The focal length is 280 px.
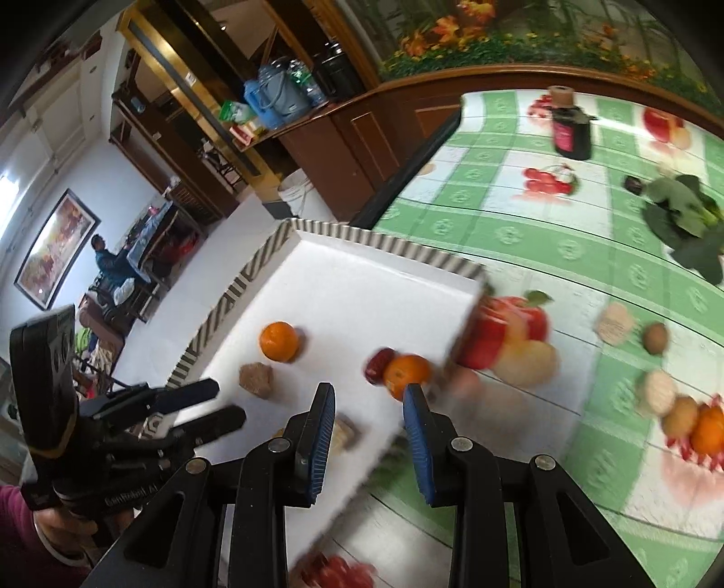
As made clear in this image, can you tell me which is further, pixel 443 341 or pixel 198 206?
pixel 198 206

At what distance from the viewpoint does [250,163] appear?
1685 mm

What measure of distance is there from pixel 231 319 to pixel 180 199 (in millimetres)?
3828

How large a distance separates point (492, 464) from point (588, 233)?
0.23 metres

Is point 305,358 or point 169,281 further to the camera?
point 169,281

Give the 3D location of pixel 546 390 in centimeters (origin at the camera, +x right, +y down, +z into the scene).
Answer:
(11.6, 4.4, 14.6)

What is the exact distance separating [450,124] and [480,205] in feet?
0.80

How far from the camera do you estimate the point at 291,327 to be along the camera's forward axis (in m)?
0.23

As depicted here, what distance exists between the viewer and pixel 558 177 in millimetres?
224

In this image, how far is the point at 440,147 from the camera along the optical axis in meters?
0.34

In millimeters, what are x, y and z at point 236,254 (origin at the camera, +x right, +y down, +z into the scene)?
(-1168, -606, 2302)

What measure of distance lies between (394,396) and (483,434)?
0.06 metres

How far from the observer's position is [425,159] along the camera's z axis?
335mm

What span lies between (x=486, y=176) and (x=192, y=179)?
3564mm

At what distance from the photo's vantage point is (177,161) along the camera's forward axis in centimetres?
232.9

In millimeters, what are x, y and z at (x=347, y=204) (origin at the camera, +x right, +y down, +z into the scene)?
(-100, -701, 1563)

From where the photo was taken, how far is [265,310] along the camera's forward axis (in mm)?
280

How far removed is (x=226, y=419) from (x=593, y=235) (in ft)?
1.06

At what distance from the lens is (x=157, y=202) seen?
126.14 inches

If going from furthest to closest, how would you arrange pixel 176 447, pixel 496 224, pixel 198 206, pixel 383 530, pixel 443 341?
pixel 198 206 > pixel 496 224 > pixel 443 341 > pixel 383 530 > pixel 176 447

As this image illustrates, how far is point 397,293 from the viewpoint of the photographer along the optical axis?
229 mm

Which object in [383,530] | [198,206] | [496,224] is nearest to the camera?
[383,530]

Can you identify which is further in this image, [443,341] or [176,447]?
[443,341]
